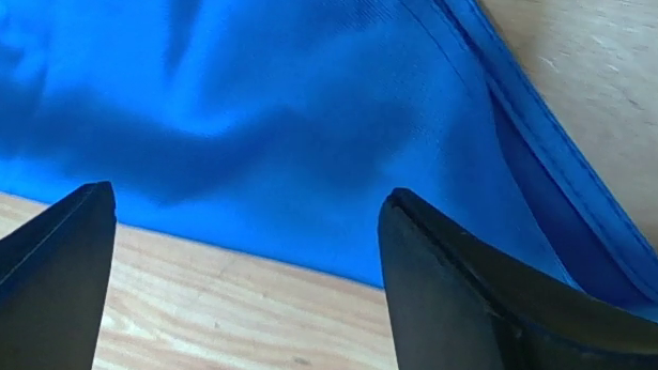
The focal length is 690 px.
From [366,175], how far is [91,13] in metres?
0.09

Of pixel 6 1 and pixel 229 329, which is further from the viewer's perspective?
pixel 229 329

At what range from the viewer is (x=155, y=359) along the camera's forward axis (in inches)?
9.18

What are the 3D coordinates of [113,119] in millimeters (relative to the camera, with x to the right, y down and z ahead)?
(-64, -19, 197)

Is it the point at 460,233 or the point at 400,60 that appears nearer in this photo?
the point at 460,233

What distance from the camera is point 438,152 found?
0.599 feet

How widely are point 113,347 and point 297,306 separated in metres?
0.07

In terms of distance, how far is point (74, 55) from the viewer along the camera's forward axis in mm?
191

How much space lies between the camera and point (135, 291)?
22.3 cm

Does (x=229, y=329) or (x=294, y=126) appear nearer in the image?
(x=294, y=126)

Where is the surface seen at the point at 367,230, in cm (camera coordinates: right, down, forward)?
(1.0, 1.2, 19.5)

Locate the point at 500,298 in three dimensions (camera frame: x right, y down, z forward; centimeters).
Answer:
(2.1, 1.4, 8.9)

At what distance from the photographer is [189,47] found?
18.4 cm

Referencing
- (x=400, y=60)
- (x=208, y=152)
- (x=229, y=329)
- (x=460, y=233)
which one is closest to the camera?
(x=460, y=233)

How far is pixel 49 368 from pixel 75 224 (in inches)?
0.97

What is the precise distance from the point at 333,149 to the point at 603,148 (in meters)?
0.07

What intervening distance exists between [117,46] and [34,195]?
6.1 cm

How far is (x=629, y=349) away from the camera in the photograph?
6.7cm

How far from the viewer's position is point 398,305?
13.1cm

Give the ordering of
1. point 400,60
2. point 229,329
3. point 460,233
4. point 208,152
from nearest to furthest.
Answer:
point 460,233 → point 400,60 → point 208,152 → point 229,329

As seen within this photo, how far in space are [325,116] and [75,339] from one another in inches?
3.61

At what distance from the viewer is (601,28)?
0.16 m

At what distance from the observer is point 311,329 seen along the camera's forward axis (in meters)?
0.21
